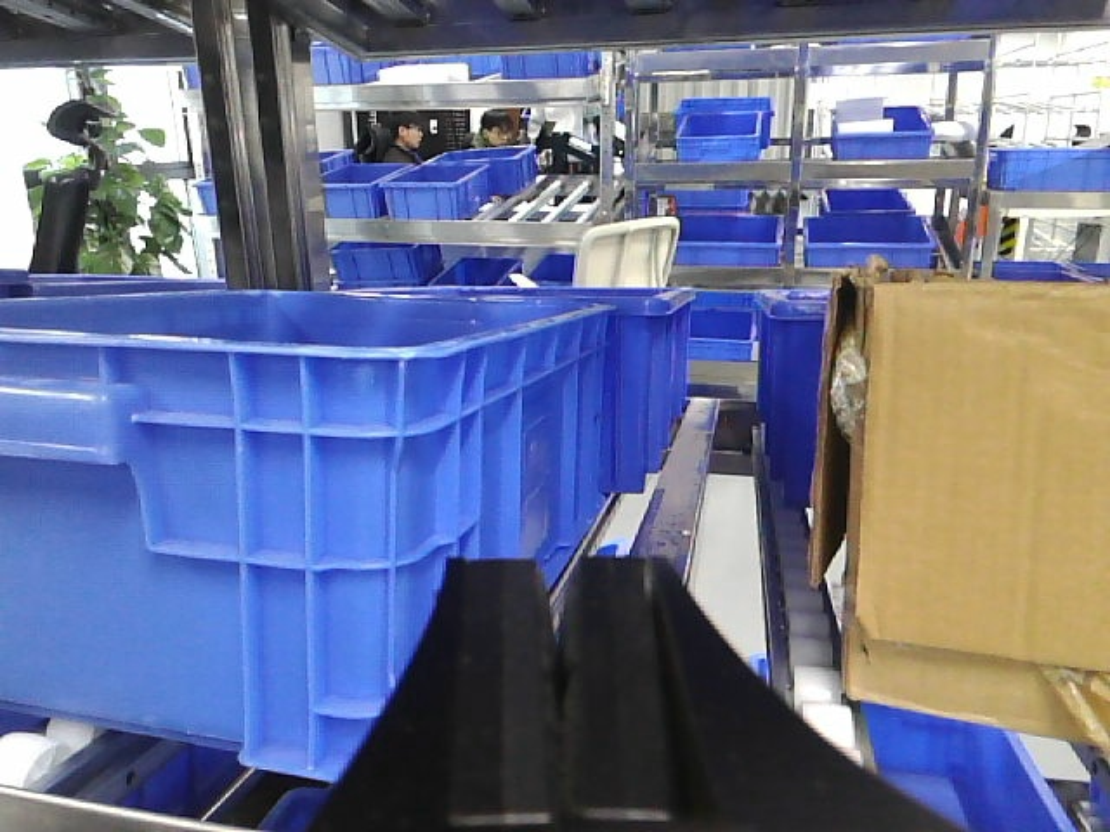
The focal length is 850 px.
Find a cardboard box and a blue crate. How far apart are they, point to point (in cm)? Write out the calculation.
Cardboard box: at (965, 493), depth ≈ 36.4 cm
Blue crate: at (245, 484), depth ≈ 31.2 cm
Gap across the image ≈ 28.8 cm
Depth gap = 36.4 - 31.2 = 5.2 cm
Distance = √(gap across the image² + depth gap²) = √(28.8² + 5.2²) = 29.3 cm
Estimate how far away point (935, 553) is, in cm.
37.0
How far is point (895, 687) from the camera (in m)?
0.393
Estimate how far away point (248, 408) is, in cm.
30.8
